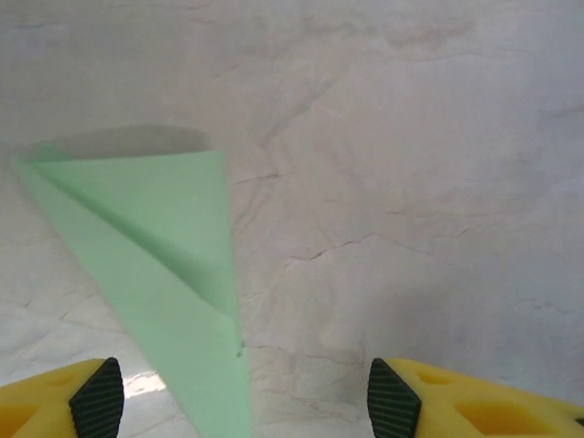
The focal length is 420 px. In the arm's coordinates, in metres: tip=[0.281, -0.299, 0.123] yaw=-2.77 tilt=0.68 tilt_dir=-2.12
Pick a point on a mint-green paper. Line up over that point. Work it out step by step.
Mint-green paper: pixel (144, 221)
Spot straight below the gripper: (114, 291)
Offset right in the image ≈ 0.015 m
Offset up in the image ≈ 0.030 m
Image right, in the arm's axes = (cos(yaw), sin(yaw)) = (cos(-2.77), sin(-2.77)) = (-0.932, -0.363)
Image up, in the arm's axes = (-sin(yaw), cos(yaw)) = (0.363, -0.932)
Move = offset right × image right + offset up × image up = 0.015 × (-0.932, -0.363) + 0.030 × (0.363, -0.932) = (-0.003, -0.033) m
Target = tip + move = (0.281, -0.299) + (-0.003, -0.033) = (0.278, -0.332) m
Distance to move = √((-0.003)² + (-0.033)²) = 0.033 m
Lined up before moving (within 0.02 m)? 0.033 ≥ 0.02, so no
